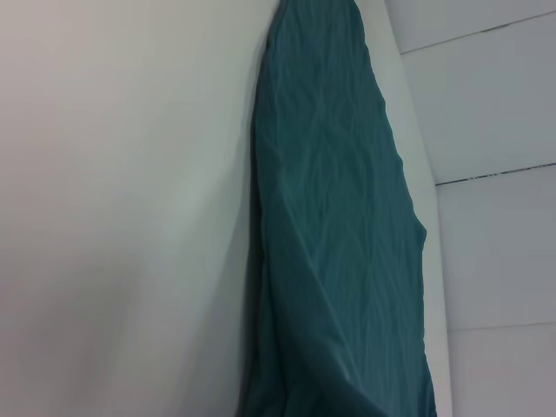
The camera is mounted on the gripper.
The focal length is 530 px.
[request] Is the spot at (248, 135) more than 5.3 inches from where the picture was taken? Answer in JSON.
[reply] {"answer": true}
[request] What is the distance between the spot at (248, 135) and the spot at (95, 242), measured point to point, in inches? Answer in JSON.
[reply] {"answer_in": 6.0}
[request] Tell me which of the spot at (135, 200) and the spot at (162, 37) sits nearer to the lens. Answer in JSON.
[reply] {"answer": "spot at (135, 200)"}
